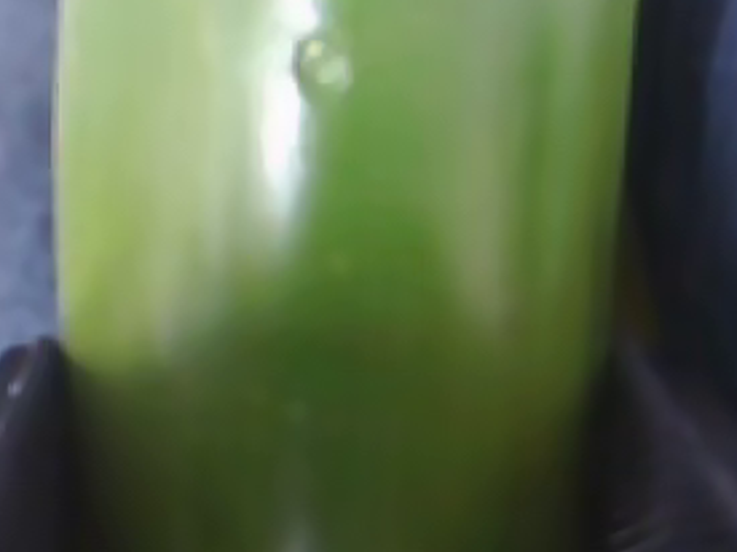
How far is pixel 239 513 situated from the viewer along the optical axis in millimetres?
102

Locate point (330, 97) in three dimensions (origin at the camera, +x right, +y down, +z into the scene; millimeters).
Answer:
(-3, -13, 92)

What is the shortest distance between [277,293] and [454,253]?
0.043 feet

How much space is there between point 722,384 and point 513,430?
2.7 centimetres

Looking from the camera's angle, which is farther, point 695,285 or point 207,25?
point 695,285

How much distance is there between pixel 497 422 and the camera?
101 millimetres

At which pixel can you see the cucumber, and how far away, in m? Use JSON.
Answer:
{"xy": [344, 52], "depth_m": 0.091}

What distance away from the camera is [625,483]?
10.7 cm

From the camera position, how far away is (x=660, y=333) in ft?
0.42

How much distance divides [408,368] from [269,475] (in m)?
0.01

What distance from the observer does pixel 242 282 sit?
9.7cm

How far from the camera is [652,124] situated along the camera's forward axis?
123 millimetres

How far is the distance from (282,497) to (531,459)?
0.065ft

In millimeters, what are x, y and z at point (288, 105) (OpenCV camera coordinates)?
(-6, -12, 93)

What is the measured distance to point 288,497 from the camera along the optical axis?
0.10 metres

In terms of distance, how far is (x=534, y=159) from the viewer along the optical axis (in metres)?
0.10
